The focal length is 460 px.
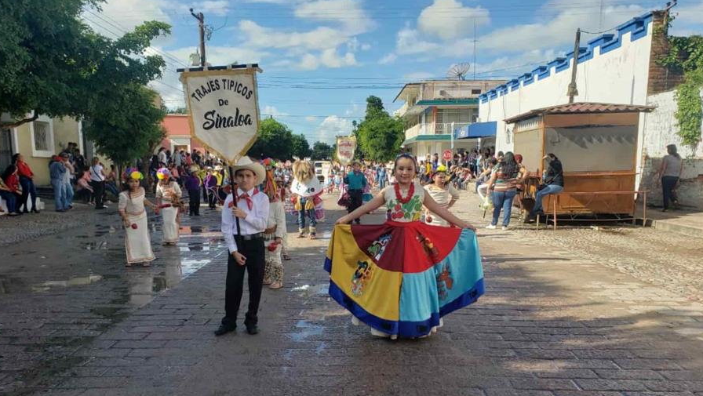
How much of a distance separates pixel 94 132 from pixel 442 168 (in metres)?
15.8

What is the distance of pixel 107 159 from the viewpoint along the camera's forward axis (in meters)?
19.6

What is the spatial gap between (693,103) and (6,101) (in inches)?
665

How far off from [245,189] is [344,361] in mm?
1859

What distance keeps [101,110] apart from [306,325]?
32.4 ft

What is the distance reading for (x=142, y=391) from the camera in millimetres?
3364

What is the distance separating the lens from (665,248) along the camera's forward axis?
8.56 m

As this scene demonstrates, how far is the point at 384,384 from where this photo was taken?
11.3ft

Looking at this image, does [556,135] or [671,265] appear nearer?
[671,265]

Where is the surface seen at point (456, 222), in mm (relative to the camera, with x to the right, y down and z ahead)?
(997, 231, 4409)

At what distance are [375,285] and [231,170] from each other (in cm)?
172

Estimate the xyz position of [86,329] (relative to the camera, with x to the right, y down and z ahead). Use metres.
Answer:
(-2.70, 1.34, 4.65)

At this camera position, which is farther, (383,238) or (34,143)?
(34,143)

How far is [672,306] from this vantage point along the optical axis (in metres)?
5.27

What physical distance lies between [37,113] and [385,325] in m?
12.0

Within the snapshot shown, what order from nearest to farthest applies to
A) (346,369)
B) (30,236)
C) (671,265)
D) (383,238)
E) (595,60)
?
1. (346,369)
2. (383,238)
3. (671,265)
4. (30,236)
5. (595,60)

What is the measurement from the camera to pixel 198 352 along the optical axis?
4051 mm

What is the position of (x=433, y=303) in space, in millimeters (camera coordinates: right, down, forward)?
(740, 958, 4184)

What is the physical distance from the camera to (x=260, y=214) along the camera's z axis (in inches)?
173

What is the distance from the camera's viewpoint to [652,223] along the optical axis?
36.4 feet

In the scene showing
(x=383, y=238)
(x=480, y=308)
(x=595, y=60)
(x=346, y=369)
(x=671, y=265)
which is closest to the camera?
(x=346, y=369)

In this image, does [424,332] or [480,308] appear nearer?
[424,332]

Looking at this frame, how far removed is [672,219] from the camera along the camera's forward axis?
11.2 m
